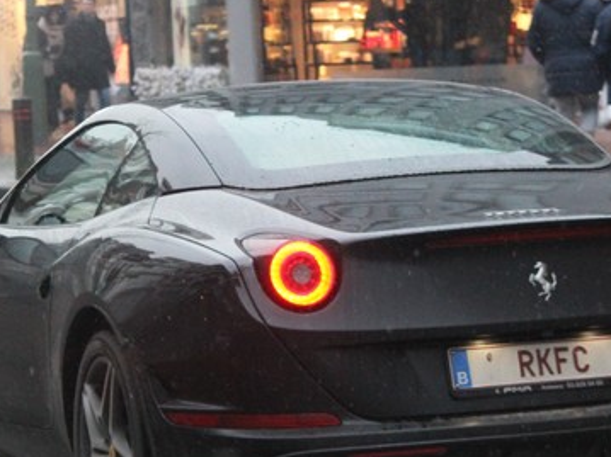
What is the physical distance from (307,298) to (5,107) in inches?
1660

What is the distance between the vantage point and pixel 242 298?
18.4ft

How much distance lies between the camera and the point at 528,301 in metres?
5.70

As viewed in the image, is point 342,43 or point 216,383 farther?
point 342,43

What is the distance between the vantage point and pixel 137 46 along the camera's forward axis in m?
36.3

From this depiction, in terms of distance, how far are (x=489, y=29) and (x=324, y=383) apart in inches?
964

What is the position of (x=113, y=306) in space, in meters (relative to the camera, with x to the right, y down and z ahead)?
(-0.51, 0.21, 6.06)

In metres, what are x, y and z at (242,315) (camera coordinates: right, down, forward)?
(-0.15, 0.21, 5.59)

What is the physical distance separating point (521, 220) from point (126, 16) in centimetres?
3293

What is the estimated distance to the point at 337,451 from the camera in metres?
5.51

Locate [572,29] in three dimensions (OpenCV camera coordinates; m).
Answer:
(2.17, -1.62, 18.69)

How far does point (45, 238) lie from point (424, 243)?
1.67m

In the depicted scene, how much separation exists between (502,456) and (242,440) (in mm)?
636

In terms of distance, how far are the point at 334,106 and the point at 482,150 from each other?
55 cm

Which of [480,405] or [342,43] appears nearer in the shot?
[480,405]

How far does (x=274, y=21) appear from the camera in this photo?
1260 inches

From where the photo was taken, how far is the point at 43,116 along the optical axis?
31.1 m

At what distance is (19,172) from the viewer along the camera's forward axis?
79.5ft

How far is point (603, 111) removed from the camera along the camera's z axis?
26.3 meters

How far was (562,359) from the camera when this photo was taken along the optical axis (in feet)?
18.8
